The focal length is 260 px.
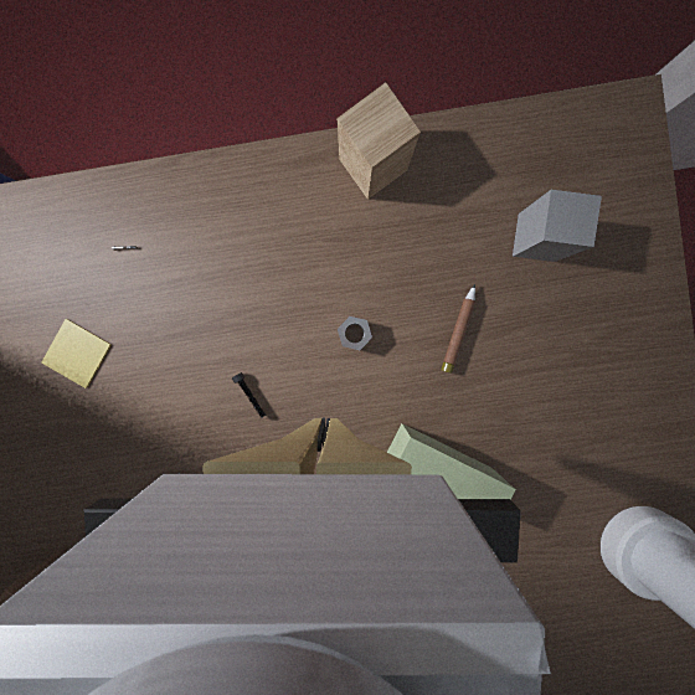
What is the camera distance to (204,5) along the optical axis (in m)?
1.063

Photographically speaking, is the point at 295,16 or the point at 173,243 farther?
the point at 295,16

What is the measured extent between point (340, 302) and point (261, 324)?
3.57 inches

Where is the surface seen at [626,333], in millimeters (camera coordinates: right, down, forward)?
(304, -16, 288)

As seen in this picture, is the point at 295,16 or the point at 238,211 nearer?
the point at 238,211

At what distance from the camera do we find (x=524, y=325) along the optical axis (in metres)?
0.288

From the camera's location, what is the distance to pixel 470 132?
0.283 metres

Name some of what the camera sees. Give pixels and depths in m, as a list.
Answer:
- tile (76, 353): 0.289 m
- block (448, 466): 0.249 m
- marker (459, 331): 0.277 m
- nut (359, 322): 0.272 m
- cube (376, 140): 0.233 m
- bolt (248, 394): 0.283 m

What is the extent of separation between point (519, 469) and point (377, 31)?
1.604m

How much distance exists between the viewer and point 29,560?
29.8 cm

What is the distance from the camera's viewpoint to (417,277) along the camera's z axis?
0.287 meters

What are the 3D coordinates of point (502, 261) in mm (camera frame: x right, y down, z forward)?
(168, -94, 286)

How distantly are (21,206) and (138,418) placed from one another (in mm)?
264

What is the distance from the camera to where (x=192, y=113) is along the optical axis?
1.074 m

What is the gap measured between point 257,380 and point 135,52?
1.641 meters

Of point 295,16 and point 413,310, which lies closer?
point 413,310

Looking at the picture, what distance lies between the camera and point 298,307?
0.289 meters

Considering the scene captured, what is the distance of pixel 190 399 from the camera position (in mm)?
292
